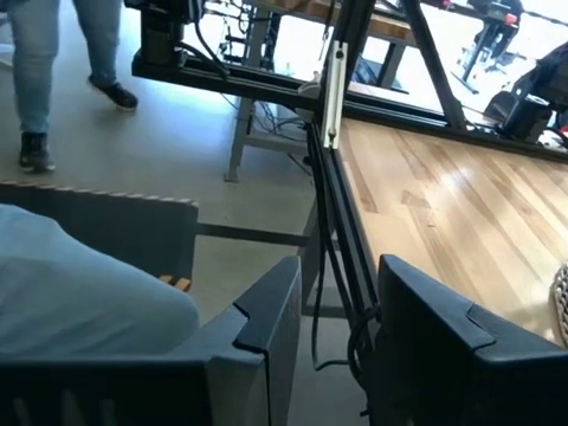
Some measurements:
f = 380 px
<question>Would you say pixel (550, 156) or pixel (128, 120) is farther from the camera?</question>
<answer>Pixel (128, 120) is further.</answer>
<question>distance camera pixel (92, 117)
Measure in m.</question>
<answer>About 2.02 m.</answer>
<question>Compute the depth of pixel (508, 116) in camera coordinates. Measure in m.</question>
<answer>I'd say 0.65 m.</answer>
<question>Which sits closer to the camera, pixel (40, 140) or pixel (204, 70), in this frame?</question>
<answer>Pixel (204, 70), it seems.</answer>
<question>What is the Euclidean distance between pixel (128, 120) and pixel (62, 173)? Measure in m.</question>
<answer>~0.56 m</answer>
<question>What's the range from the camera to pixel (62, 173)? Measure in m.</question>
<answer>It's about 1.63 m away.</answer>
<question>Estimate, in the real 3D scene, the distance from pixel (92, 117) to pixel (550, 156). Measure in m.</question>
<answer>Roughly 2.02 m in a straight line.</answer>
